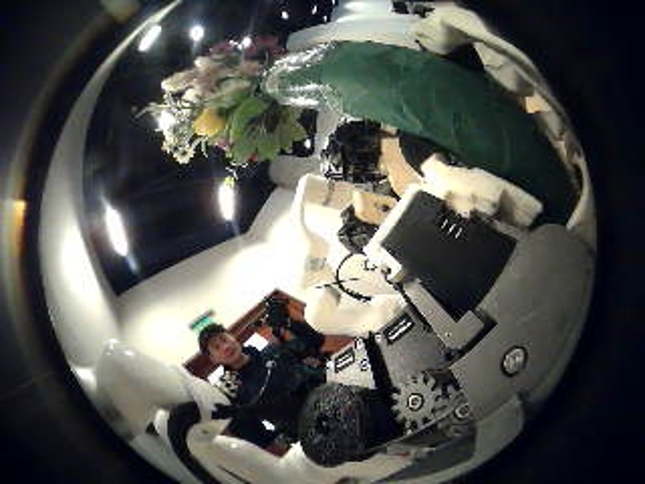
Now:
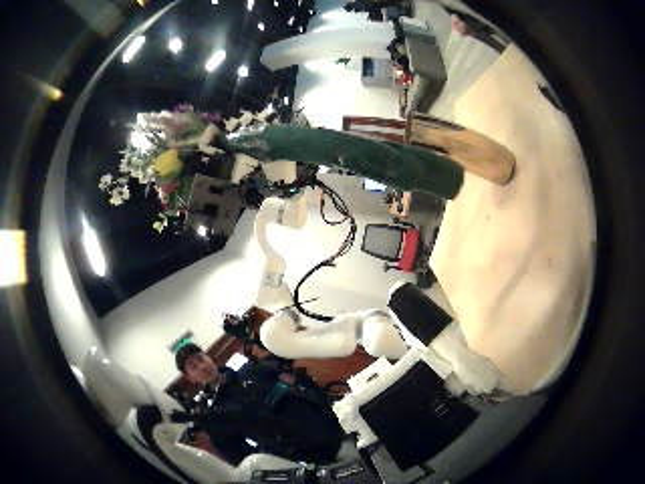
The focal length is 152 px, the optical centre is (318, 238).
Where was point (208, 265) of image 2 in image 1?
[229, 248]
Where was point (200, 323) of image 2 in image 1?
[222, 304]
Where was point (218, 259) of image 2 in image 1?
[240, 242]
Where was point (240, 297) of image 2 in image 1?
[263, 280]
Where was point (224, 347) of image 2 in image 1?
[244, 328]
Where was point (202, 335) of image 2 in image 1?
[224, 316]
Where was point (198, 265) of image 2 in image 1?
[219, 247]
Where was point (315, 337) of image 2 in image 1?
[355, 314]
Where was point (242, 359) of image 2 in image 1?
[263, 341]
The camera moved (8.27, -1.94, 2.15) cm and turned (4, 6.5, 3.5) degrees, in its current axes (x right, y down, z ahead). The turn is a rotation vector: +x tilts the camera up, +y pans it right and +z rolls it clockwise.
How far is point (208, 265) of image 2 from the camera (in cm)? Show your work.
Match in image 1: (229, 248)
Lens distortion: too large to triangulate
Depth by eye ≈ 194.9 cm
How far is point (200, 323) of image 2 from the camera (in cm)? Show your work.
Match in image 1: (222, 304)
Lens distortion: too large to triangulate
Depth by eye ≈ 113.2 cm
